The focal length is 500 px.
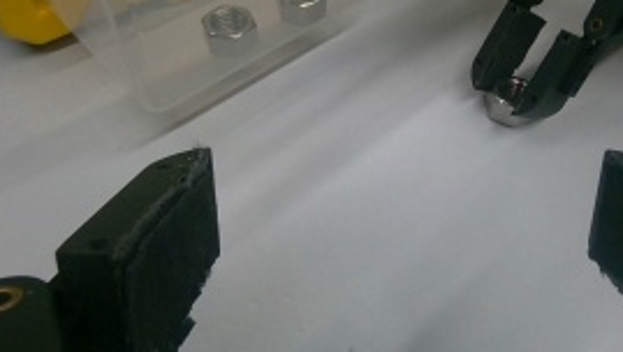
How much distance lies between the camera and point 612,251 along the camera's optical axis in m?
0.07

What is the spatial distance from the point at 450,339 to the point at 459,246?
0.04 m

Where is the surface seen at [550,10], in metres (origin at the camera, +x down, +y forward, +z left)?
(-0.098, 0.279, -0.141)

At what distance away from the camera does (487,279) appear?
186mm

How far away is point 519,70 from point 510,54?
31 mm

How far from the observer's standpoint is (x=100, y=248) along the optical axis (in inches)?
2.88

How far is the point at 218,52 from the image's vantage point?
0.21 meters

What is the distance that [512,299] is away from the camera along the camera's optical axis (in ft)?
0.59

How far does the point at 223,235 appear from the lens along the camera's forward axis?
200mm

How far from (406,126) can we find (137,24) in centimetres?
12.0

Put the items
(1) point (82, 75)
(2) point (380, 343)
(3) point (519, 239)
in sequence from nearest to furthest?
(2) point (380, 343) → (3) point (519, 239) → (1) point (82, 75)

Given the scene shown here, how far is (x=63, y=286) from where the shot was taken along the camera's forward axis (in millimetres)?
74

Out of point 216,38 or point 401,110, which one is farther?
point 401,110

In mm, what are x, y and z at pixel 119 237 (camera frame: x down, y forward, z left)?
(9, 75, 27)

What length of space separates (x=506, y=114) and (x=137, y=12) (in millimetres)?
159

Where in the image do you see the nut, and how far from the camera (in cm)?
(512,100), 22.2 cm

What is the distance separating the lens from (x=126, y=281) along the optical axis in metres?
0.07

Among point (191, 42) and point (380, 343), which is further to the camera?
point (191, 42)
